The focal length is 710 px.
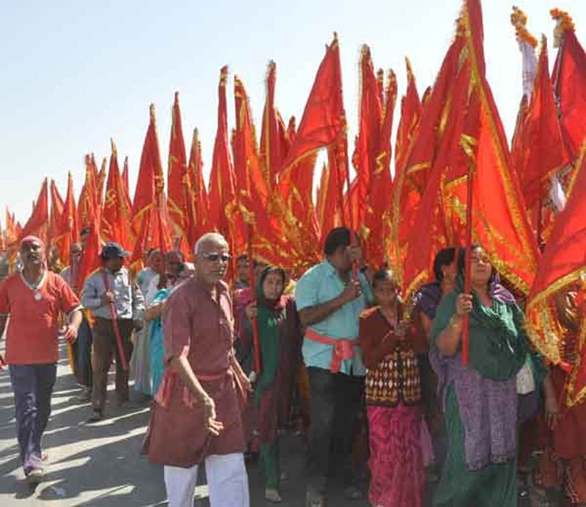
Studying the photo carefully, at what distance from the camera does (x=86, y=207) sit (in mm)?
10898

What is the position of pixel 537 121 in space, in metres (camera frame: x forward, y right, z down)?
(5.11, 1.75, -0.94)

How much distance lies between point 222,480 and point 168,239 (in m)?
4.99

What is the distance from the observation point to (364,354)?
13.8 ft

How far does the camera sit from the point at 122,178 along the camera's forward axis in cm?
1169

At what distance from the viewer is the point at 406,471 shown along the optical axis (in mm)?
4117

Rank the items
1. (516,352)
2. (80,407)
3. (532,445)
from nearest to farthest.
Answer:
(516,352), (532,445), (80,407)

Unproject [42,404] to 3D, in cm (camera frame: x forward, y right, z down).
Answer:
(538, -189, 114)

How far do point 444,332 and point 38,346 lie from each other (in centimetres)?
311

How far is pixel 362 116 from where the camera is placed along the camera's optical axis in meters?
6.03

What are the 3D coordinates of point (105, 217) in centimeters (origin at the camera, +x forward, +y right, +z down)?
(1032, -272, -52)

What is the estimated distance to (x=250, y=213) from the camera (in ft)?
18.5

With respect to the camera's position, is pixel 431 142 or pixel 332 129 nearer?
pixel 431 142

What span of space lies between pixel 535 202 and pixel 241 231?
9.79 feet

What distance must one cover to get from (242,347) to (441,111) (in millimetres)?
2240

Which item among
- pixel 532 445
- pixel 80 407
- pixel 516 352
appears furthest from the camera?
pixel 80 407

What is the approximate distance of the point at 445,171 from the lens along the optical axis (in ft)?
13.2

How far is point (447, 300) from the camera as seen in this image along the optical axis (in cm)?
374

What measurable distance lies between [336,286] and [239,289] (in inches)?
75.6

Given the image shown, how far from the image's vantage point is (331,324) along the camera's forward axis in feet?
15.0

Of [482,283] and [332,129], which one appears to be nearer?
[482,283]

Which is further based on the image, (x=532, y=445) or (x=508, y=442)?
(x=532, y=445)

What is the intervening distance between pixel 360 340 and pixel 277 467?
1245 mm
